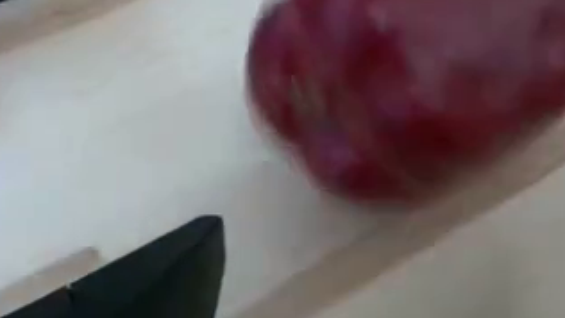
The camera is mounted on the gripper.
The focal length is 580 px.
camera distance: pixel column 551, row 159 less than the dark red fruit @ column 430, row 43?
No
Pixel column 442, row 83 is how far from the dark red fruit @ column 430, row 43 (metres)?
About 0.008 metres apart.
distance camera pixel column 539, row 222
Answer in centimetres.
Around 14.0 centimetres.
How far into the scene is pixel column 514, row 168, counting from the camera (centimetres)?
About 14.9 centimetres.
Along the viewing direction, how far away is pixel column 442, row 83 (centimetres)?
I'd say 10.4 centimetres.
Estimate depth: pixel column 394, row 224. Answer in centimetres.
I'd estimate 14.5 centimetres.
